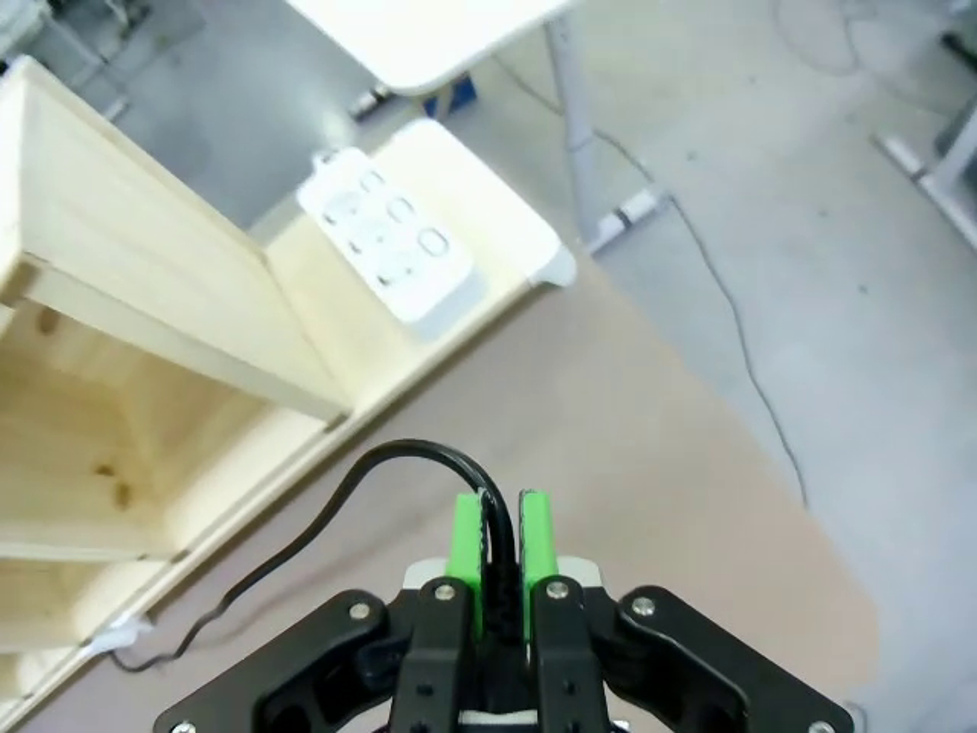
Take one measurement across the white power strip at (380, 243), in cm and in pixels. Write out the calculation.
Real span: about 6.7 cm
Edge pixels: (356, 269), (417, 205)
Apparent span = sqrt((417 - 356)^2 + (269 - 205)^2) = 88 px
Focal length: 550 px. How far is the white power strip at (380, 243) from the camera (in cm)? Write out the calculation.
Depth = focal length * real span / apparent span = 550 * 6.7 / 88 = 41.9 cm
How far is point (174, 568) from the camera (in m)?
0.414
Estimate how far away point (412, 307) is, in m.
0.380
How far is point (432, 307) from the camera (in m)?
0.380
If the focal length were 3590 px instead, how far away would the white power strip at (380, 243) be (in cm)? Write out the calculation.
Depth = focal length * real span / apparent span = 3590 * 6.7 / 88 = 273.3 cm
